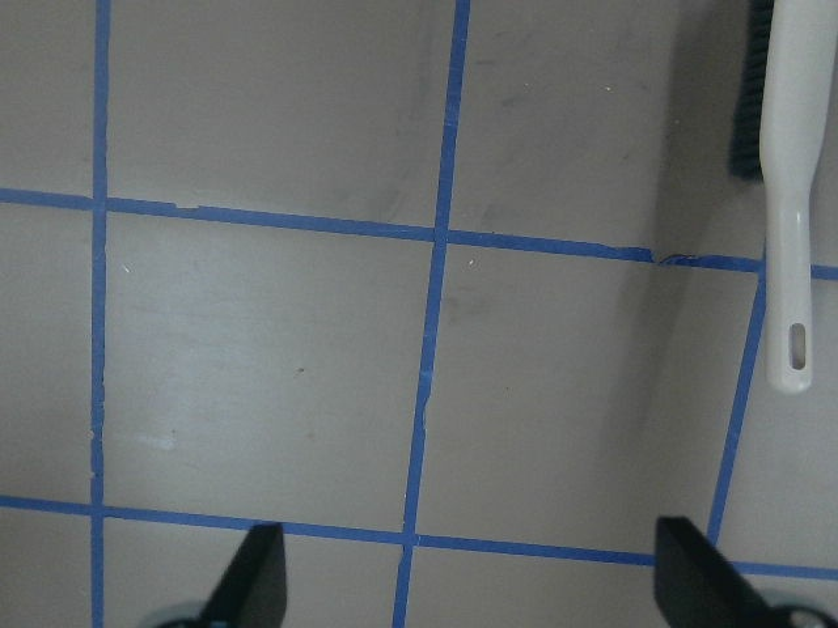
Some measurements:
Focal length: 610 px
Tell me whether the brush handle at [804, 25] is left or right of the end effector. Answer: Right, as far as I can tell.
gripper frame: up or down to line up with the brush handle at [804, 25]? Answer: Move up.
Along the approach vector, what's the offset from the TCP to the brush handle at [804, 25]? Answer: 22.0 centimeters forward.
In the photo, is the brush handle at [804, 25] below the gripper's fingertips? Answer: No.
